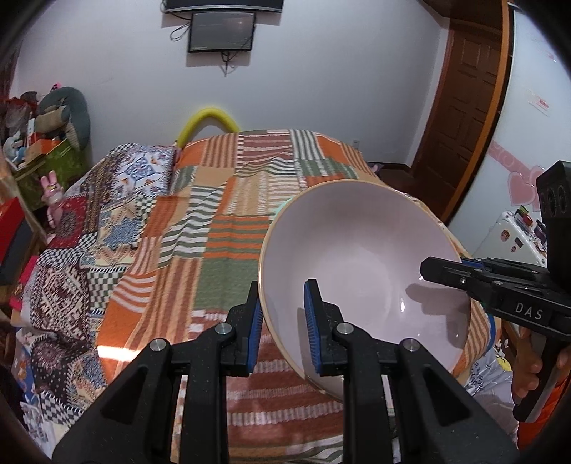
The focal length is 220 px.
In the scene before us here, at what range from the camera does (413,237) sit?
6.50 inches

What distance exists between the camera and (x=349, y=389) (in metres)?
0.05

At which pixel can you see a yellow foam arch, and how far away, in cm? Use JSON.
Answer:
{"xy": [209, 112], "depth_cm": 124.5}

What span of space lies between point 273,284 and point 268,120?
1.59 metres

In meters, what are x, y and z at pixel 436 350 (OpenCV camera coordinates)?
(0.103, 0.082, 0.107)

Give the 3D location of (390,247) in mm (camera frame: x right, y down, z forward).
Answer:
(89, 15, 173)

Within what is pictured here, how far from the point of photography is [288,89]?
1.33m

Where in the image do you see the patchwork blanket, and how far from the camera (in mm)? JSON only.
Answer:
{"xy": [228, 228], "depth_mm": 415}

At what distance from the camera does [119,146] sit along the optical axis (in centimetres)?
64.3

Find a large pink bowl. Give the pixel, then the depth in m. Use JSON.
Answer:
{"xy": [360, 257], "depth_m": 0.172}

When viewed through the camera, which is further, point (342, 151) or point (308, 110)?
point (308, 110)

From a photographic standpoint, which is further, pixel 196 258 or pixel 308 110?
pixel 308 110

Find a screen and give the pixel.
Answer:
(221, 36)

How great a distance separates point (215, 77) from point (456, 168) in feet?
7.17

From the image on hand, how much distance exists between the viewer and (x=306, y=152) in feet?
2.39

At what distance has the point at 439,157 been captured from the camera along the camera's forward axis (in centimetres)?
175.3

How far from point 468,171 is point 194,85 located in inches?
73.42

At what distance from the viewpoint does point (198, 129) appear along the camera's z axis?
4.282 ft

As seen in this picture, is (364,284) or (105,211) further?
(105,211)

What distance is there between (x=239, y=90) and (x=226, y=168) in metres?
0.94

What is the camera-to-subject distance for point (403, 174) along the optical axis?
222.1 centimetres
